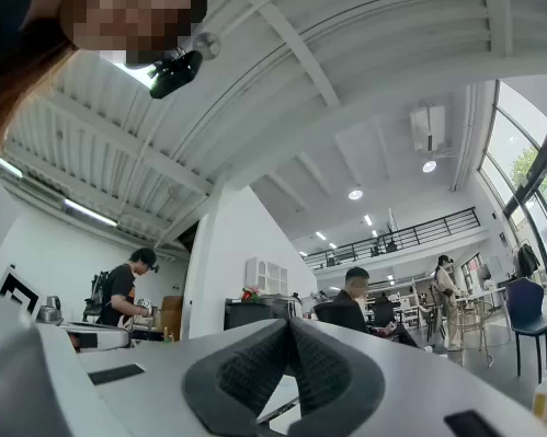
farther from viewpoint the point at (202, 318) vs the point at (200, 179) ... the point at (200, 179)
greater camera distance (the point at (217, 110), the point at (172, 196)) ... the point at (172, 196)
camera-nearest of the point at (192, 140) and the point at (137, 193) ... the point at (192, 140)
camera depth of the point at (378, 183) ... 6.18 metres
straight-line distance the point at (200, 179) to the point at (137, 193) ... 1.43 metres
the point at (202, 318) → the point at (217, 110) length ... 1.98 metres
